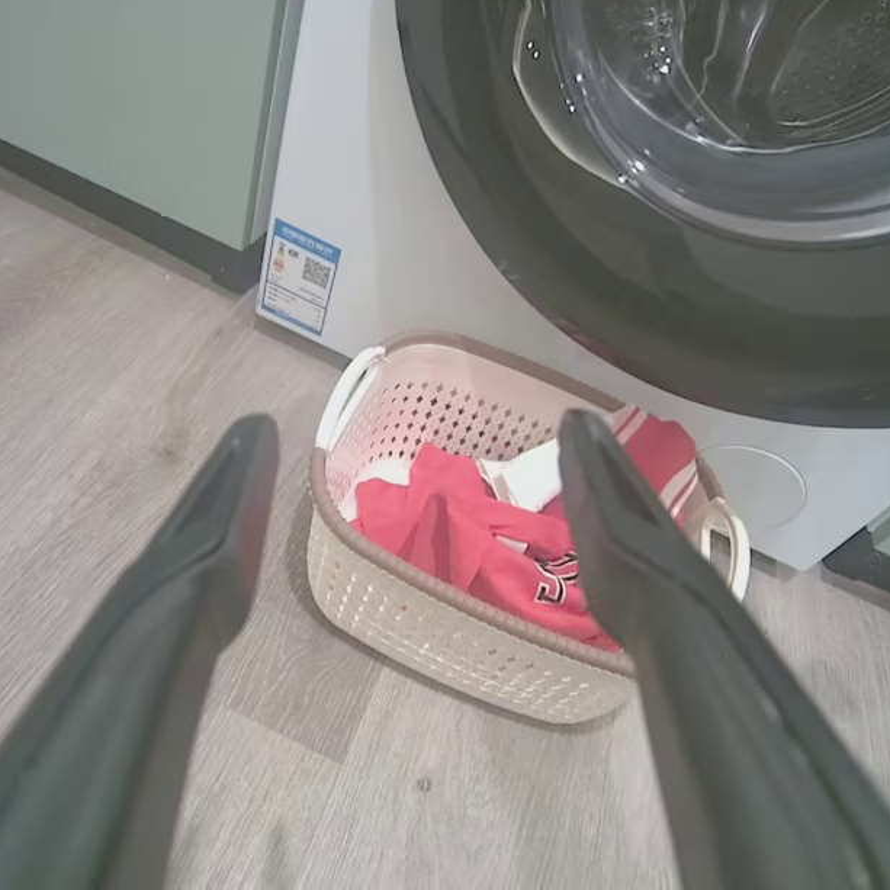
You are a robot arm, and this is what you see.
[request] What's the 3D distance the washing machine at <829, 132> to the basket at <436, 391>?
[reply] 14.2 inches
[request] Which of the washing machine or the basket is the shorter distance from the camera?
[reply] the washing machine
[request] Width across the blue label sticker, please.
[reply] 2.8 inches
